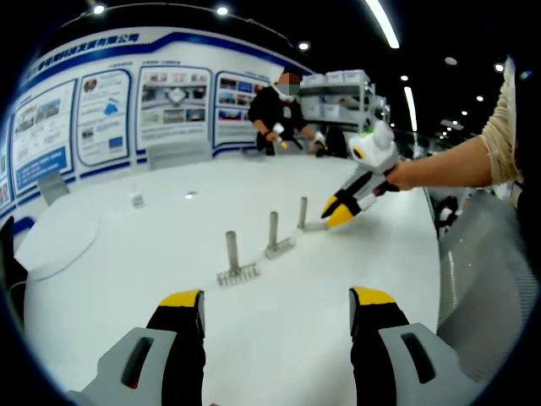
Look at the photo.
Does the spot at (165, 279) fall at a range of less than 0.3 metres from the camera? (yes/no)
Yes.
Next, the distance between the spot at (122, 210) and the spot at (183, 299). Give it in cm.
44.4 centimetres.
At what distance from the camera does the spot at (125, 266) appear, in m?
0.186 metres.
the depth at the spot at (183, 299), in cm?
8.1 centimetres.
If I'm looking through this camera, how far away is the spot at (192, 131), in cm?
191.1 centimetres.
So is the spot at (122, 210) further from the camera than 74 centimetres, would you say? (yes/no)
No.
